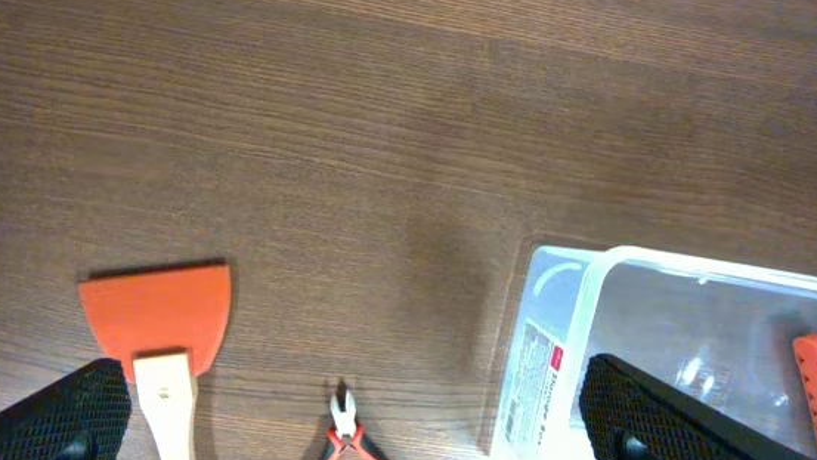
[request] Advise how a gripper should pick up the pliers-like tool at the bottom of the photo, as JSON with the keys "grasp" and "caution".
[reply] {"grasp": "close the fingers across the tool near its pivot", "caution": "keep clear of the pointed metal tip"}
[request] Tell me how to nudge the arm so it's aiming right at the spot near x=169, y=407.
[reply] 12.3 centimetres to the left; 17.8 centimetres down
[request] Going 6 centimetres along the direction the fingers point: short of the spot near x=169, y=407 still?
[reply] Yep
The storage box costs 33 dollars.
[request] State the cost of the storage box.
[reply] The storage box costs 33 dollars.
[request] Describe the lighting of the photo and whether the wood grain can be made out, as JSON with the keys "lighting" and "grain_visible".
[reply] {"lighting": "bright enough to see clearly, with soft shadows", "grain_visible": true}
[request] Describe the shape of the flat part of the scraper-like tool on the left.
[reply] It is a flat fan shape with a nearly straight far edge that narrows towards the handle.
